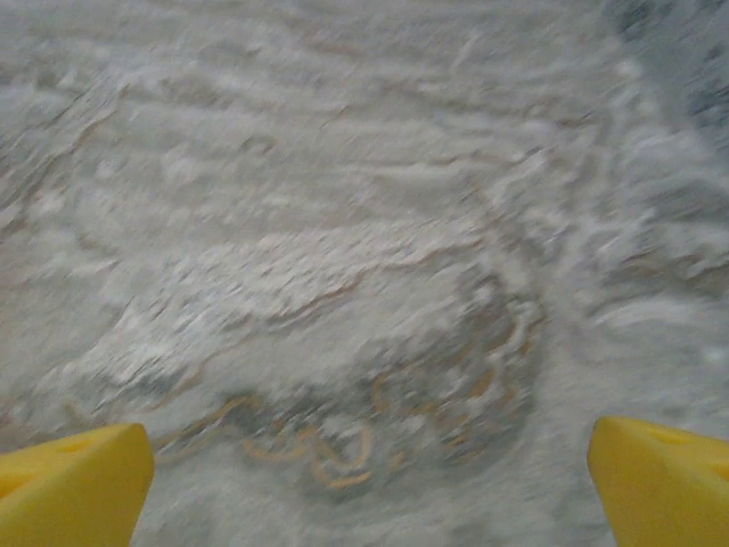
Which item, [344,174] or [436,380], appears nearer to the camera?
[436,380]

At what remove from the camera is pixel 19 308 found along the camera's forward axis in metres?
0.15

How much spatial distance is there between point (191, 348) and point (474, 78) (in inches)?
8.23

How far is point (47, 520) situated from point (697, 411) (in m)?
0.18

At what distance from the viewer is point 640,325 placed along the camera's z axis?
167mm

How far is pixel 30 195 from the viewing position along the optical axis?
175 millimetres

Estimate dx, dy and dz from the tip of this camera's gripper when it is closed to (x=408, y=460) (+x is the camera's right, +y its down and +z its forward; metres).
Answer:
(0.012, 0.020, 0.039)

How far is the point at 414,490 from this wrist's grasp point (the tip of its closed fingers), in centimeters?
4.6

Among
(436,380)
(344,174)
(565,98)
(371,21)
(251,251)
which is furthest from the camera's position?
(371,21)

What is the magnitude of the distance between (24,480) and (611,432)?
0.10 m

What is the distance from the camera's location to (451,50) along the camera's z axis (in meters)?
0.27

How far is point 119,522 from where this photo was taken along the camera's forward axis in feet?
0.27

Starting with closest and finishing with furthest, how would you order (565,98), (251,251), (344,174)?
(251,251)
(344,174)
(565,98)

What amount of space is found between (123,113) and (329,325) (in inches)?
5.79

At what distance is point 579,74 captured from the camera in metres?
0.26

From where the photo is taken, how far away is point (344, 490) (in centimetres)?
12.6

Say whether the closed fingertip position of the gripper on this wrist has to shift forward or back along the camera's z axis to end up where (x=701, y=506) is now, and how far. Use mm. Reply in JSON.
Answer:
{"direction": "back", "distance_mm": 29}

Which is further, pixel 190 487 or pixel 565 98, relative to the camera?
pixel 565 98

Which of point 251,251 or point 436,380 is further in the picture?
point 251,251

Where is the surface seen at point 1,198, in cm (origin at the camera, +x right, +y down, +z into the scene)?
(-14.3, -2.9, 17.3)

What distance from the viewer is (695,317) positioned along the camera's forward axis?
0.17 meters

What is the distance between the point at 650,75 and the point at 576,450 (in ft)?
0.81

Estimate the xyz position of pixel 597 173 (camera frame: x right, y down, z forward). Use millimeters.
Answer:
(112, -49, 214)

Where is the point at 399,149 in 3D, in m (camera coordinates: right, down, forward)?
(0.016, -0.059, 0.210)

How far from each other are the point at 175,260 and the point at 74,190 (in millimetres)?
57

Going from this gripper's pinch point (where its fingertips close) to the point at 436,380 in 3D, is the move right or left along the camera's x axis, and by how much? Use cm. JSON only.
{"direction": "right", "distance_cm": 2.2}

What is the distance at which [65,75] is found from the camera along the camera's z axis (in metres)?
0.22
